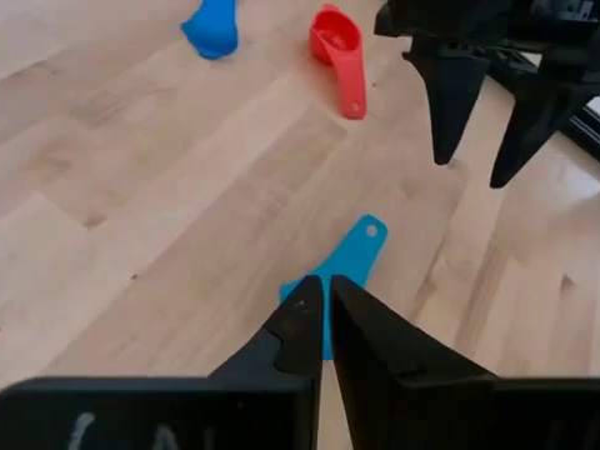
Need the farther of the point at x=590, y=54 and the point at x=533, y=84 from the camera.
The point at x=533, y=84

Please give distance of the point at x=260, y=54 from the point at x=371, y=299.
402 mm

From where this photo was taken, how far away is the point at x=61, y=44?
347 mm

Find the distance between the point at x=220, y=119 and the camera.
373 mm

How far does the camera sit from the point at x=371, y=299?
89 mm

